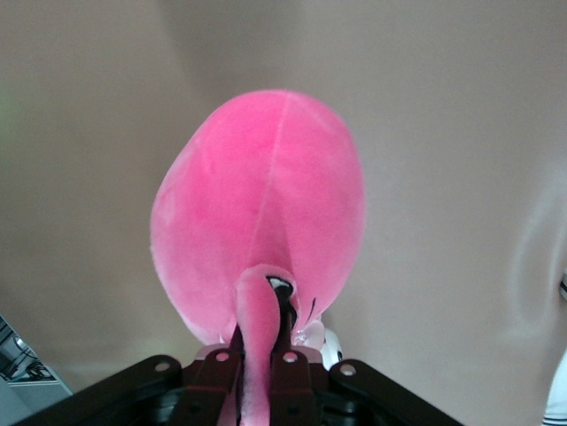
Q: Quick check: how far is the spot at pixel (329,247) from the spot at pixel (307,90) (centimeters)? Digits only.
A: 31.8
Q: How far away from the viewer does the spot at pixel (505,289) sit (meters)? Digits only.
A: 0.586
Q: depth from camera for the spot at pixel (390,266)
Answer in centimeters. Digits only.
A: 58.3
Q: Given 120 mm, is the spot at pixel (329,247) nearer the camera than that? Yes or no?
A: no
